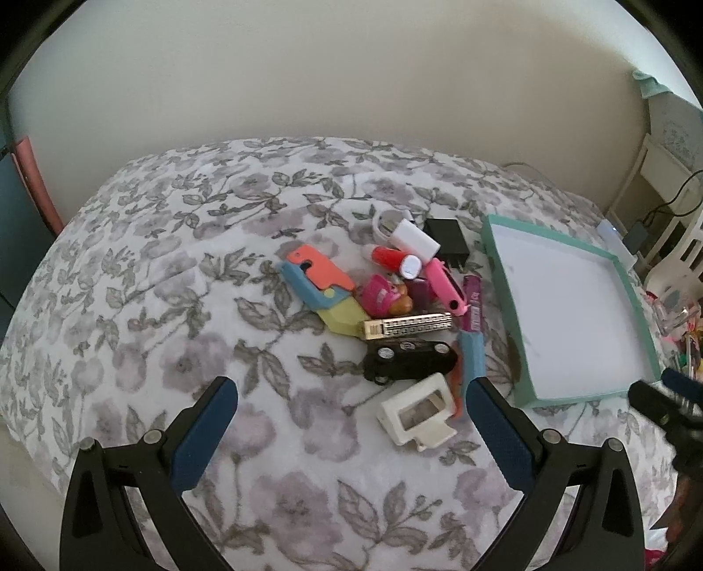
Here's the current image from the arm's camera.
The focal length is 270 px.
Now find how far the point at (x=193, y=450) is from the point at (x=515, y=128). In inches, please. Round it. ~27 inches
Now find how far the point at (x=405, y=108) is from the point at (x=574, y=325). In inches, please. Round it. ~19 inches
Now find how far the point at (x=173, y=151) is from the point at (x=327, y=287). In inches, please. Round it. ~24 inches
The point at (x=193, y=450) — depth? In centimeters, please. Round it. ~6 centimeters
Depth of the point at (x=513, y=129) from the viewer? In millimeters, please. ~412 millimeters
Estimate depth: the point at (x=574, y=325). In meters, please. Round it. ~0.24 meters
